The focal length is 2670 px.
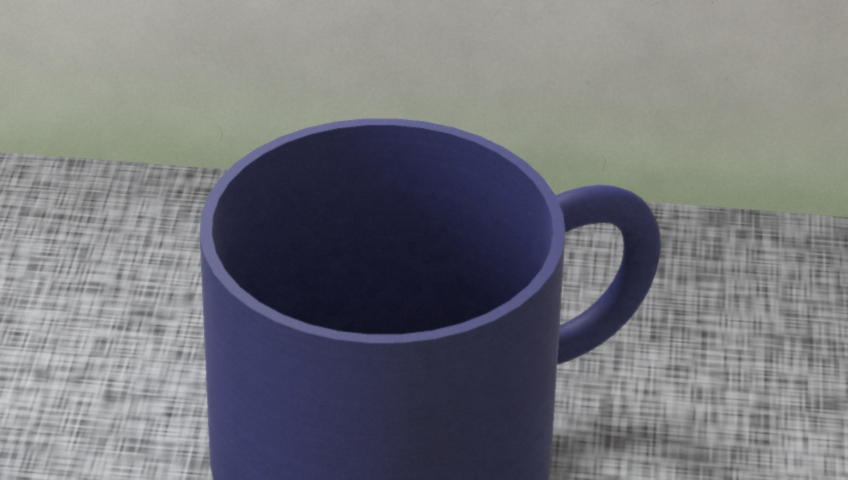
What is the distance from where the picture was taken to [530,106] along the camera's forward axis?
83.1 cm

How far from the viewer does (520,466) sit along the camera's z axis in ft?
2.21

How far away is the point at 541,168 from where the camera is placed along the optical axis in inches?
33.28

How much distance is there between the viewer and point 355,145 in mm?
697

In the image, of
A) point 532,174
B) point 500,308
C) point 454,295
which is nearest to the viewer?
point 500,308

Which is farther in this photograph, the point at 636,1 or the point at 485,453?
the point at 636,1

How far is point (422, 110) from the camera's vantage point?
836 millimetres

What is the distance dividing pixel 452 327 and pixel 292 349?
3.8 cm

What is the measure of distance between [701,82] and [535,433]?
18.4 cm

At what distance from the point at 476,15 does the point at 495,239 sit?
13.0 cm

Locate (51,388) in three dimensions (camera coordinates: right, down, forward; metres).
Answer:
(-0.102, 0.041, 0.731)

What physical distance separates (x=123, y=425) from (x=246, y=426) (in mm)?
69

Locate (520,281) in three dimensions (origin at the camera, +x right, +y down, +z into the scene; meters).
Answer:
(0.025, 0.011, 0.700)

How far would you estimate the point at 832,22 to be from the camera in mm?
800

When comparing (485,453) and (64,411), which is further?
(64,411)

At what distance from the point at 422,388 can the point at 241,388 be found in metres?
0.05

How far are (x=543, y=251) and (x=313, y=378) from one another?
0.08 m

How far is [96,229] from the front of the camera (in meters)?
0.79

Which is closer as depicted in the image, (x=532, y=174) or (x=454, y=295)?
(x=532, y=174)

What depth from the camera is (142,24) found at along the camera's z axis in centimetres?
82.7

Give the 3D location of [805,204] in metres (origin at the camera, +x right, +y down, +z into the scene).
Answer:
(0.121, -0.011, 0.843)

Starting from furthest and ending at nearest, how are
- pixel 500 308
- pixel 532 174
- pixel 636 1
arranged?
1. pixel 636 1
2. pixel 532 174
3. pixel 500 308

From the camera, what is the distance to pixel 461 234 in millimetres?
709
